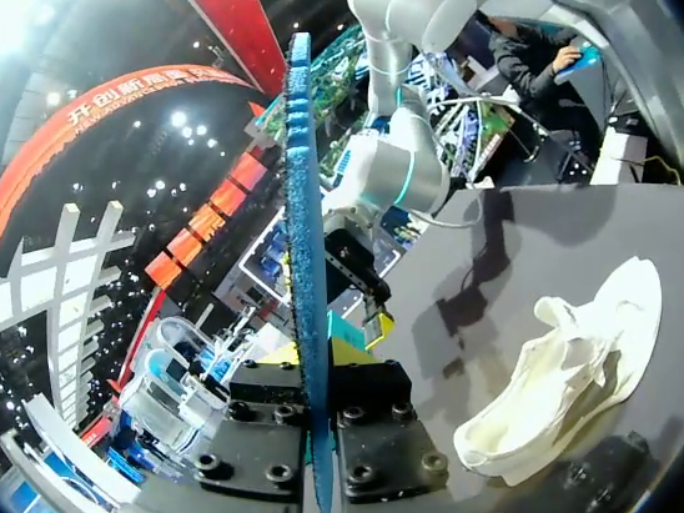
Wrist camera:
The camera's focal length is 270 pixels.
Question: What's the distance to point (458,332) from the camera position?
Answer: approx. 0.46 m

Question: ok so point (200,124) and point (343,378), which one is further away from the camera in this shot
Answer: point (200,124)

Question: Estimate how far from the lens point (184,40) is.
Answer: approx. 2.35 m

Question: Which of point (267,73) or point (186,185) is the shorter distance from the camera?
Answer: point (267,73)

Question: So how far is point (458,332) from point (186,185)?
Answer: approx. 6.13 m

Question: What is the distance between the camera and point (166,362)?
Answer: approx. 5.16 m

